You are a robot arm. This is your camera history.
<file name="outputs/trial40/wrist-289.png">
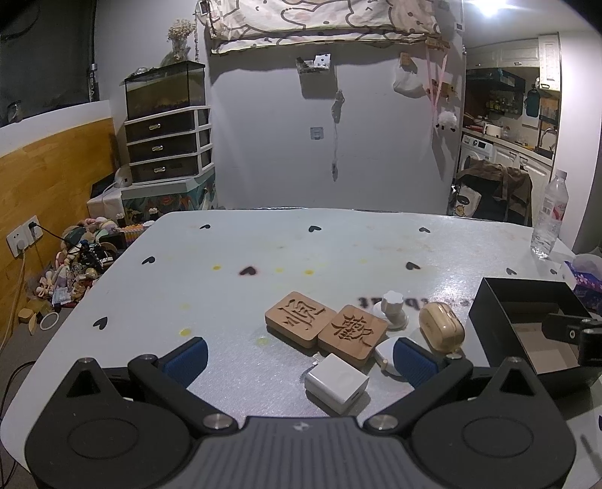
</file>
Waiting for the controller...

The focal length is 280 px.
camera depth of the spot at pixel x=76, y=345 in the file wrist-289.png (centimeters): 31.9
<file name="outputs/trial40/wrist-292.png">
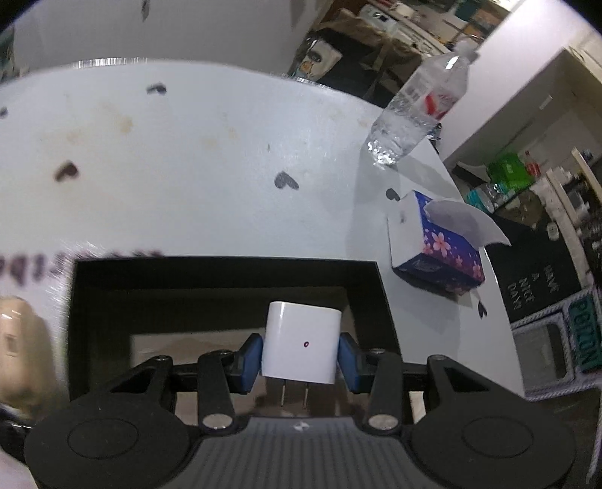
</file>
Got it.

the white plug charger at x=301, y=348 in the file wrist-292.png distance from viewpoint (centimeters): 13.6
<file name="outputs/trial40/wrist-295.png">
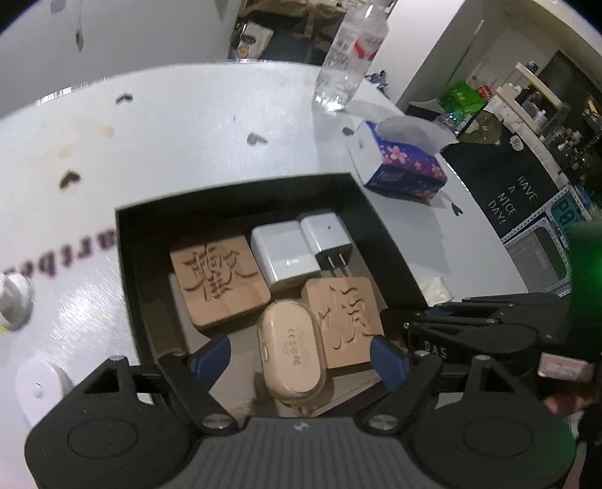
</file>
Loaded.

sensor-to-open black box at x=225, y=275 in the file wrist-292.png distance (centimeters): 16.9
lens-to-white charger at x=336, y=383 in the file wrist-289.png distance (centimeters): 26.5
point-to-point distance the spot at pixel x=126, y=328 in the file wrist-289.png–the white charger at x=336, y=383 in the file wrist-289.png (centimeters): 31.1
